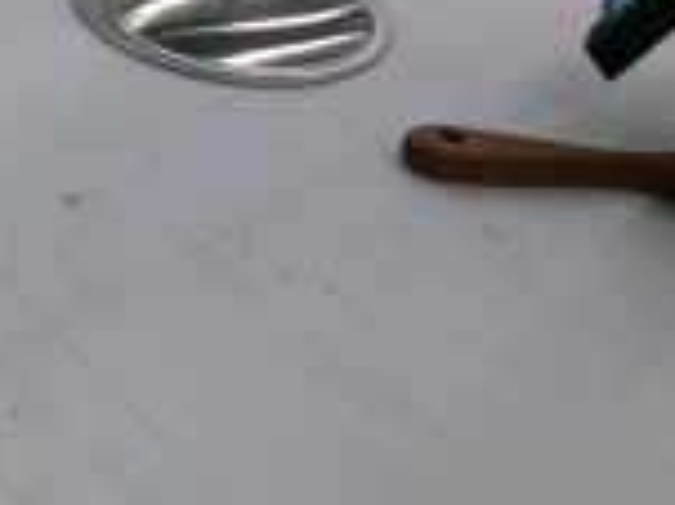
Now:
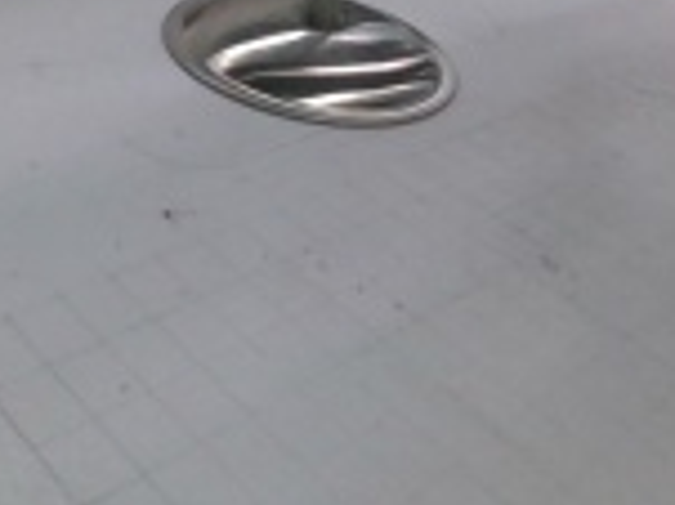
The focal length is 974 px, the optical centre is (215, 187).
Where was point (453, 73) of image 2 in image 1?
[387, 22]
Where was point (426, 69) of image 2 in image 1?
[358, 18]
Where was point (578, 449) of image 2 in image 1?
[528, 448]
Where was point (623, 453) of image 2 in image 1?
[577, 450]
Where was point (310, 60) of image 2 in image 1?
[231, 14]
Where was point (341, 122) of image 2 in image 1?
[265, 83]
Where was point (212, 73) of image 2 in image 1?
[123, 34]
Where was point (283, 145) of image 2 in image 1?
[201, 112]
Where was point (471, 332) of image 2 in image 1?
[409, 319]
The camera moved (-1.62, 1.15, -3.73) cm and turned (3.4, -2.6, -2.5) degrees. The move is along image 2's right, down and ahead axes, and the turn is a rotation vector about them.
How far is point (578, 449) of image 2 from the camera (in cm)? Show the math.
Match in image 1: (528, 448)
Lens distortion: small
With the camera's turn undone = (528, 448) rotated by (-3.4, 2.6, 2.5) degrees = (570, 531)
Shift in y = 531 - 449 = 82 px
Pixels from centre = 531 - 187 = 344 px
Depth = (focal length * move down - pixels from centre * move ahead) / shift = (974 * 1.15 - 344 * (-3.73)) / 82 = (1120.1 - (-1283.12)) / 82 = 2403.22 / 82 = 29.3 cm
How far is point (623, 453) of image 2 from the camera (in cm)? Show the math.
Match in image 1: (577, 450)
Lens distortion: small
With the camera's turn undone = (577, 450) rotated by (-3.4, 2.6, 2.5) degrees = (622, 536)
Shift in y = 536 - 453 = 83 px
Pixels from centre = 536 - 187 = 349 px
Depth = (focal length * move down - pixels from centre * move ahead) / shift = (974 * 1.15 - 349 * (-3.73)) / 83 = (1120.1 - (-1301.77)) / 83 = 2421.87 / 83 = 29.2 cm
